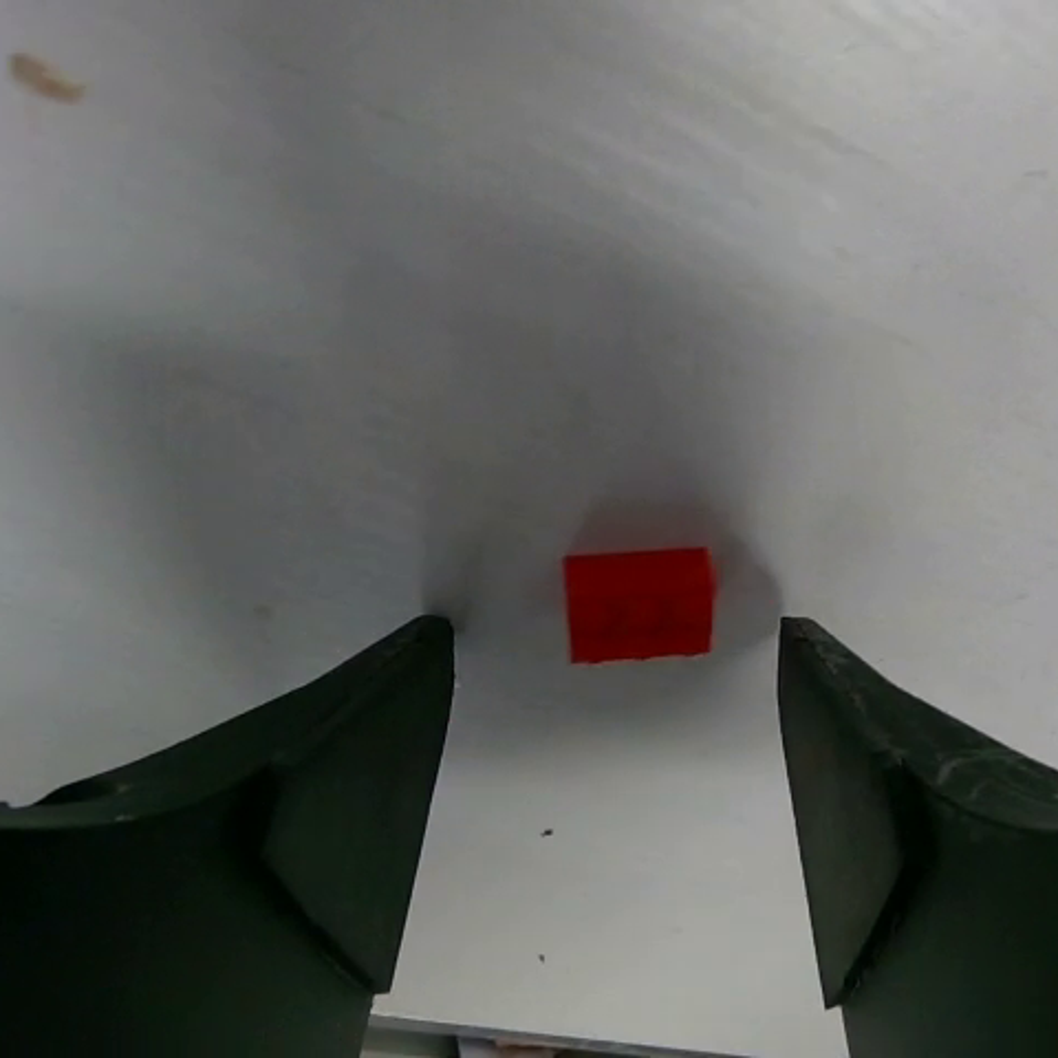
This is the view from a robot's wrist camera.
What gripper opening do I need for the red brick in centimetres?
2.4 centimeters
